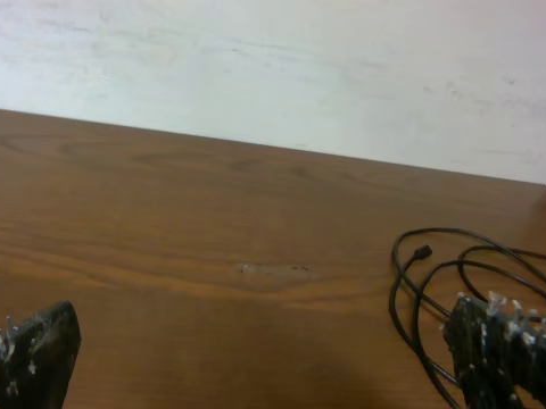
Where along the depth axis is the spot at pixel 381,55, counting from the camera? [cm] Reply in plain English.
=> Measured from the camera, the spot at pixel 381,55 is 55.4 cm away.
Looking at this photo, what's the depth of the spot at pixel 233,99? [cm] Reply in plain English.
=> The camera sees the spot at pixel 233,99 at a depth of 57.3 cm.
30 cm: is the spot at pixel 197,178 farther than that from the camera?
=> yes
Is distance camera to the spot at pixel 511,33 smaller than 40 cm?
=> no
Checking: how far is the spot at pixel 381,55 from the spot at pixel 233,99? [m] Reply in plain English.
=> The Euclidean distance from the spot at pixel 381,55 to the spot at pixel 233,99 measures 0.231 m.
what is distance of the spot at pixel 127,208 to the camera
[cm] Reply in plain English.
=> Measured from the camera, the spot at pixel 127,208 is 40.0 cm away.
